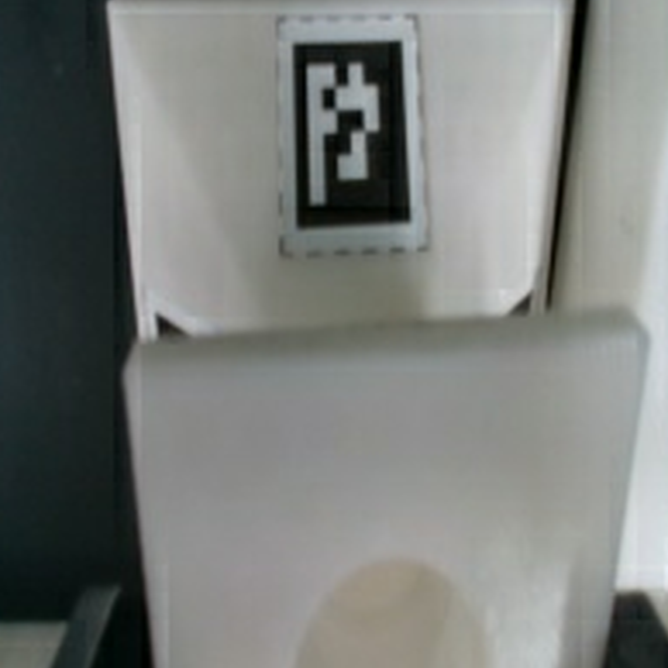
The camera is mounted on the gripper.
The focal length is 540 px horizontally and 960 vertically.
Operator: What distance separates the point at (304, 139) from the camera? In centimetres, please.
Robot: Approximately 10.2 cm.
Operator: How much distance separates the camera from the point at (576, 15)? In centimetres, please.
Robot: Approximately 11.1 cm.
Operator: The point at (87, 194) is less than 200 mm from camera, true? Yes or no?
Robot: Yes.
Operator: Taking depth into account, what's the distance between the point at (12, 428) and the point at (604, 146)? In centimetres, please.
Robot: Approximately 13.0 cm.
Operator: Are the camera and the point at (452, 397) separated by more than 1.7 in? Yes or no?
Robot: Yes.
